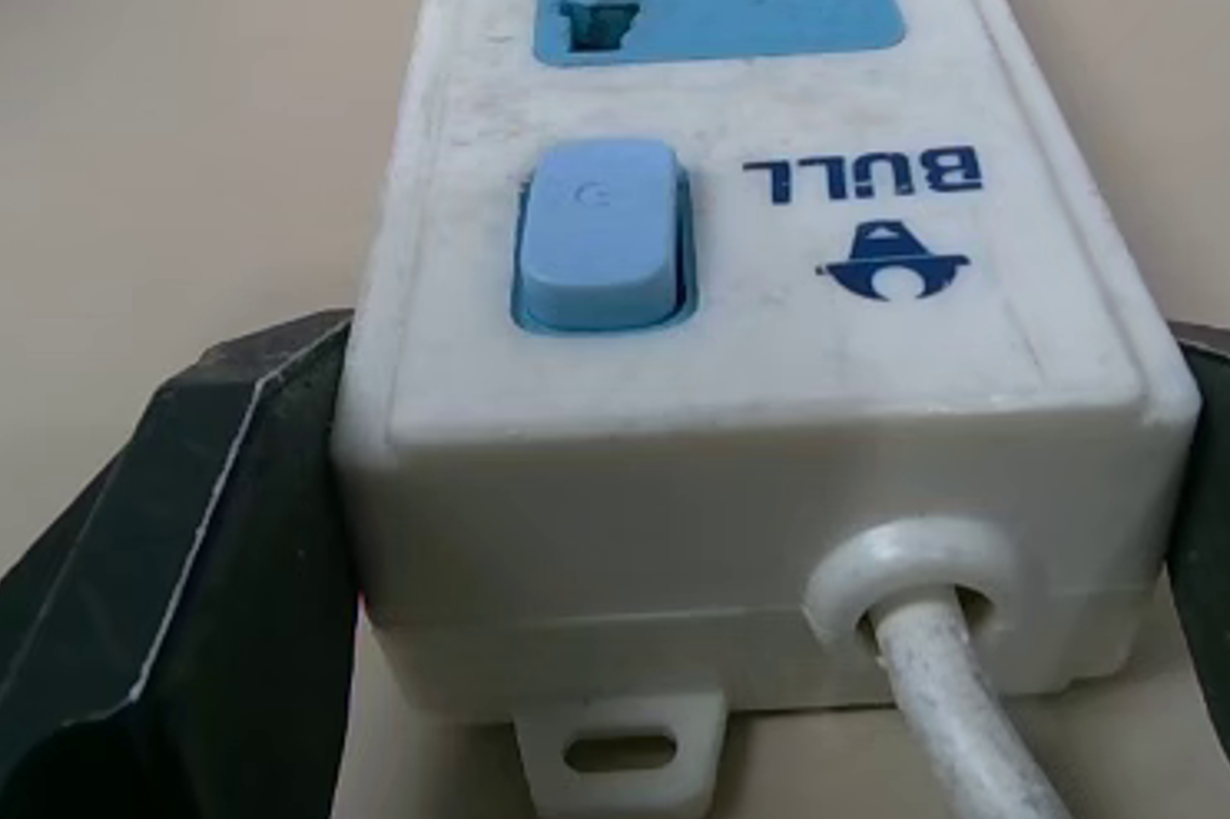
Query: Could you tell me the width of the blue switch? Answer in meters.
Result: 0.011
